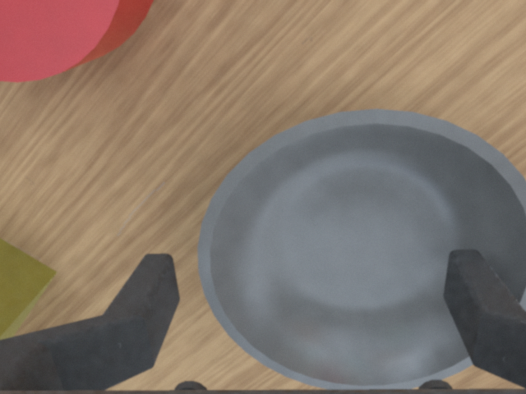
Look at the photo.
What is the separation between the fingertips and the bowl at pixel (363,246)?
approximately 0.7 inches
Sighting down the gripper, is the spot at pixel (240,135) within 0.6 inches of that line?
no
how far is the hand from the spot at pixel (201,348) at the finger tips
approximately 2.2 inches
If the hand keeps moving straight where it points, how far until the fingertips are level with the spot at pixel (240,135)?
approximately 0.6 inches
